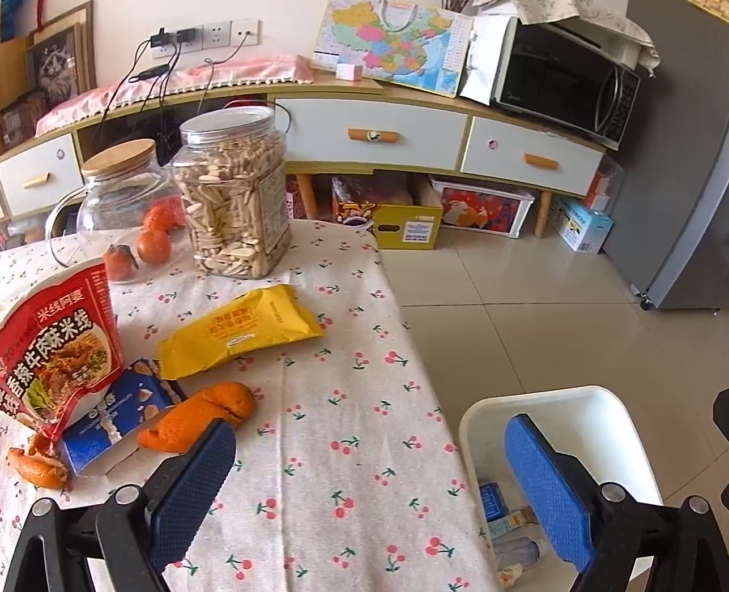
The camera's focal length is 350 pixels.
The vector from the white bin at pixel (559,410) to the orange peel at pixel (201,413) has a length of 35.5 centimetres.
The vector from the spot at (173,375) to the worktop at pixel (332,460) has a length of 12.4 centimetres.
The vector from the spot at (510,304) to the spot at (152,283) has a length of 77.5 centimetres.
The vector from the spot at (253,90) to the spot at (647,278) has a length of 125.5 centimetres.
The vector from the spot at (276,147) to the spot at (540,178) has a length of 88.8 centimetres.
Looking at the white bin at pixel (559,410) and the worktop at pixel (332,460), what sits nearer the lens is the worktop.
